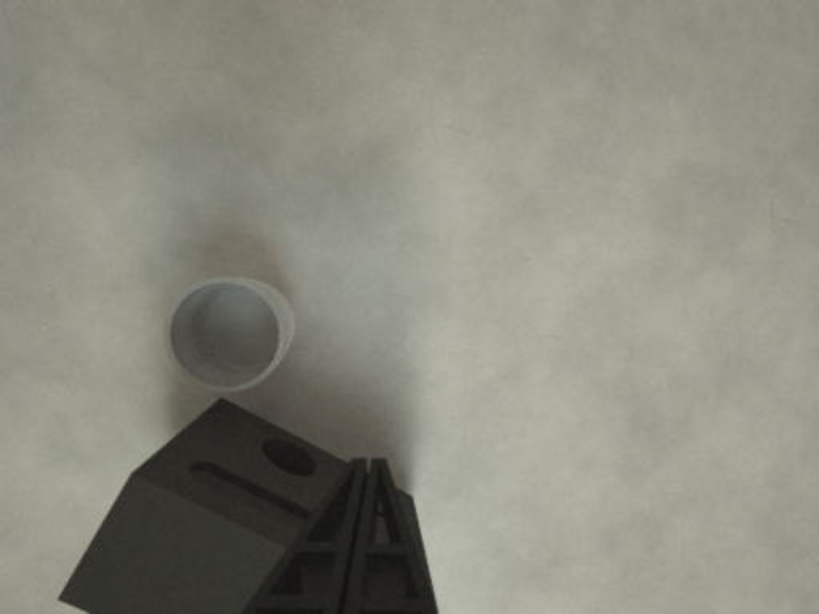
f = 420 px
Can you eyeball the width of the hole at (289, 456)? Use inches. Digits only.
1.2
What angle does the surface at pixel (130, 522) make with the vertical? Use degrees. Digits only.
90
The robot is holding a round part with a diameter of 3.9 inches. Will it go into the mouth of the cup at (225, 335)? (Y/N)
N
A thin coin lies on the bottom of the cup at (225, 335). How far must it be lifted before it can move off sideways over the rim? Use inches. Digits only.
1.4
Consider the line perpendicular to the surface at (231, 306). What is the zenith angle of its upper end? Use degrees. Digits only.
0
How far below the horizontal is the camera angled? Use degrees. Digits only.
82
